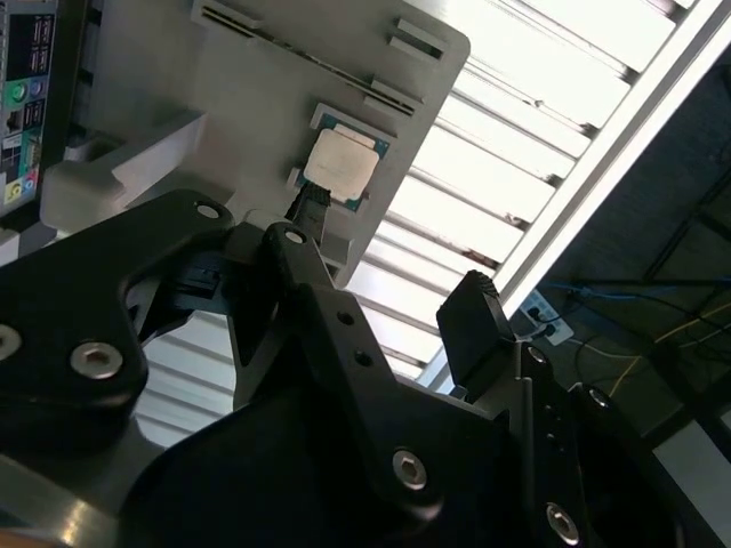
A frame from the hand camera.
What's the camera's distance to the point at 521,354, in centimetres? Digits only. 11.6
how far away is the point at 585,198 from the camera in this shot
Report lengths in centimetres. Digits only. 33.4
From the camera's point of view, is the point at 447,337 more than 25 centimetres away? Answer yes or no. No.
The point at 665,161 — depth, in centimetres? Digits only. 111.8
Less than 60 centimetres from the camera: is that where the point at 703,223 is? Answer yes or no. No.
